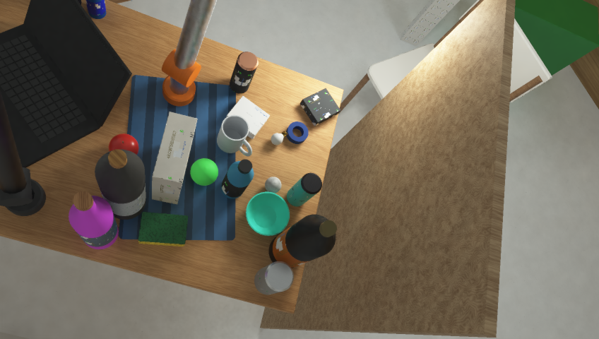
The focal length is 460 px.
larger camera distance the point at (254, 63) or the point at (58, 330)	The point at (58, 330).
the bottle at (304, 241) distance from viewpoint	91.0 centimeters.
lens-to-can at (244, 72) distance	113.7 centimeters.
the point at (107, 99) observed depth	104.2 centimeters.
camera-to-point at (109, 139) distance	110.5 centimeters.
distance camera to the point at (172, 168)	94.0 centimeters.
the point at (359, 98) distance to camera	245.8 centimeters.
